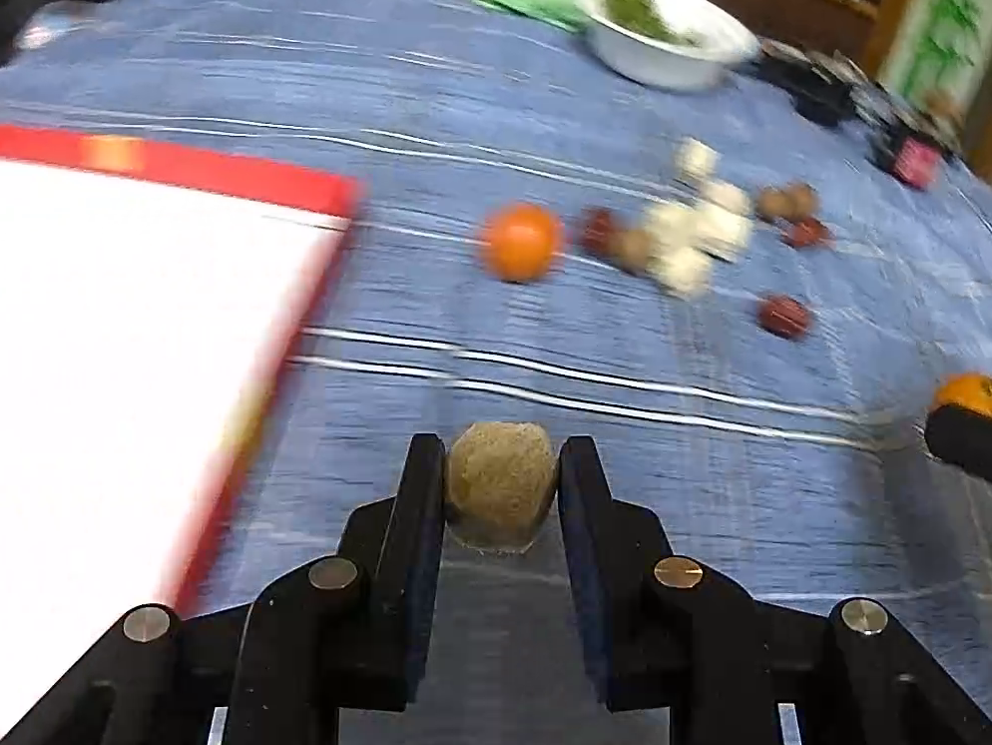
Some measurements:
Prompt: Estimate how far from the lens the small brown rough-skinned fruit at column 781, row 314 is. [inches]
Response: 10

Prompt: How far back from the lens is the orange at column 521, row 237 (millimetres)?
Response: 246

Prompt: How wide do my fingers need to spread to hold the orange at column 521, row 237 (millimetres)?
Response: 33

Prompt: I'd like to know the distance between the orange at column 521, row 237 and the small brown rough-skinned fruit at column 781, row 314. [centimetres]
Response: 12

